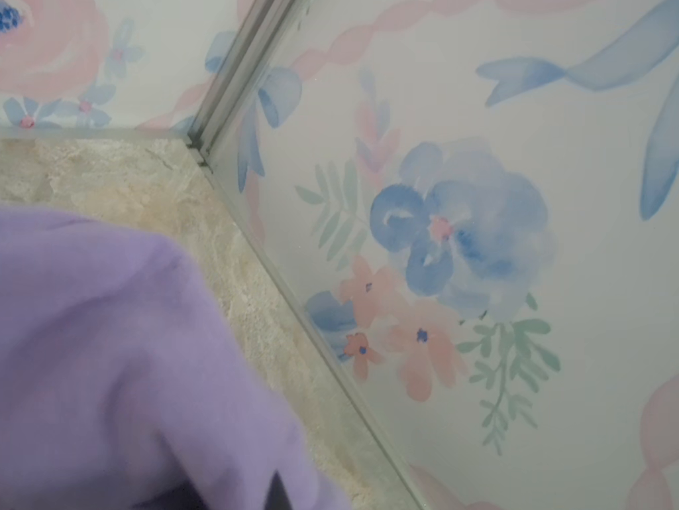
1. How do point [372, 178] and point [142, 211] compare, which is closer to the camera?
Point [142, 211].
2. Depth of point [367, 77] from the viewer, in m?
0.447 m.
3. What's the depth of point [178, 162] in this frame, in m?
0.457 m.
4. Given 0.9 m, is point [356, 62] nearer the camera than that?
Yes.
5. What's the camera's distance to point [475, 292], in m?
0.431 m.
